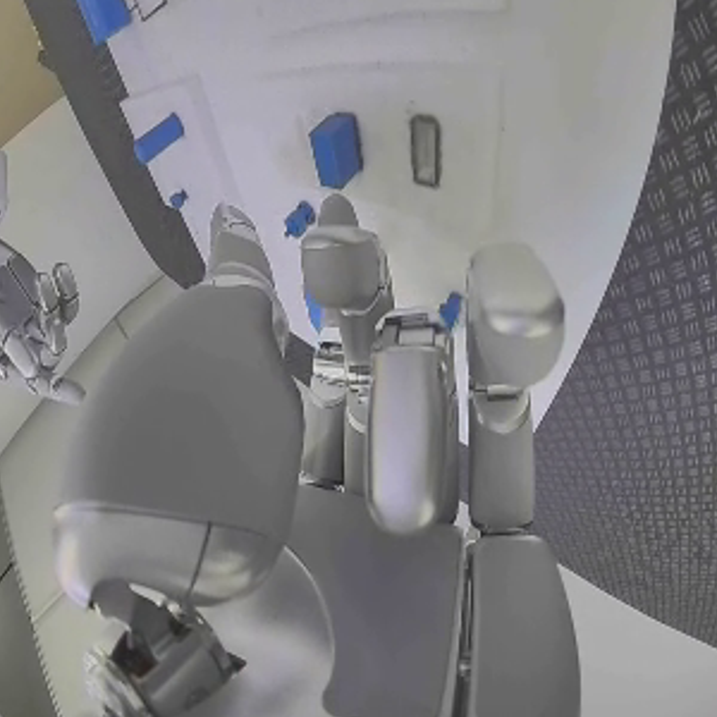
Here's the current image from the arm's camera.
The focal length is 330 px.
distance from camera to the point at 168,46 (centimeters) = 14.9
measured depth of the point at 37,190 (centimeters) = 75.4
the point at 534,146 or the point at 261,213 nearer camera = point at 534,146
depth reading for the point at 144,187 (centimeters) = 36.4
the point at 92,10 depth (from camera) (centimeters) = 11.7
sensor-to-point at 70,225 distance (centimeters) = 92.8
distance between the point at 144,187 and the point at 261,213 (centimeters) = 28.9
